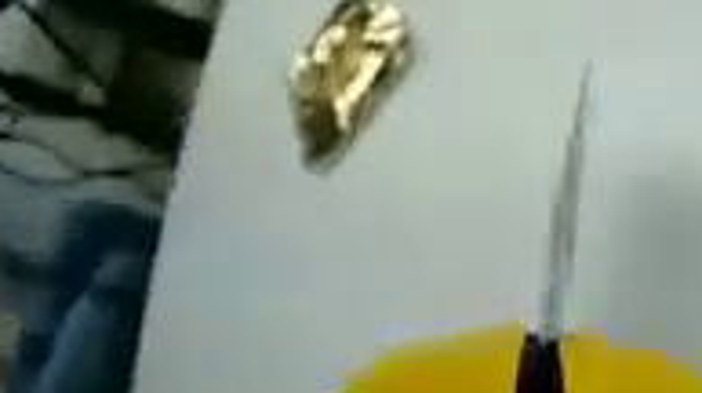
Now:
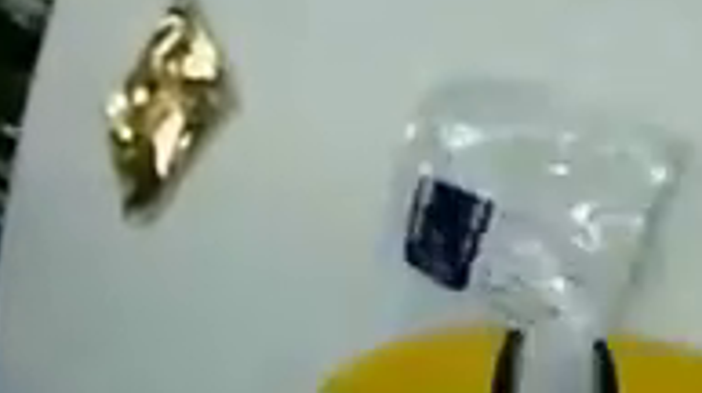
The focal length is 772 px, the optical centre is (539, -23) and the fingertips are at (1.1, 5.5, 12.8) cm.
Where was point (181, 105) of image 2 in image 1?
[366, 65]
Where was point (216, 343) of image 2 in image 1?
[387, 282]
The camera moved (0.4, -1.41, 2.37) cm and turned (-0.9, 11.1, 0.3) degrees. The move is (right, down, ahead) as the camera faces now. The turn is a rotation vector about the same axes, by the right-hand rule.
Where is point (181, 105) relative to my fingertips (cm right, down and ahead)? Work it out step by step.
Same point in image 1: (366, 65)
Lens distortion: too large to triangulate
Estimated depth ~ 23.2 cm
Right of the camera ~ -11.8 cm
Down from the camera ~ 4.2 cm
Offset = (right, down, depth) - fingertips = (-11.8, 4.2, 23.2) - (1.1, 5.5, 12.8) = (-12.9, -1.3, 10.4) cm
Between the fingers? no
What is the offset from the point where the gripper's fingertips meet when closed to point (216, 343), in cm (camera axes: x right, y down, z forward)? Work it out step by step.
Same point in image 1: (387, 282)
Lens distortion: too large to triangulate
Estimated depth ~ 18.9 cm
Right of the camera ~ -9.3 cm
Down from the camera ~ 10.5 cm
Offset = (right, down, depth) - fingertips = (-9.3, 10.5, 18.9) - (1.1, 5.5, 12.8) = (-10.4, 5.0, 6.1) cm
Between the fingers? no
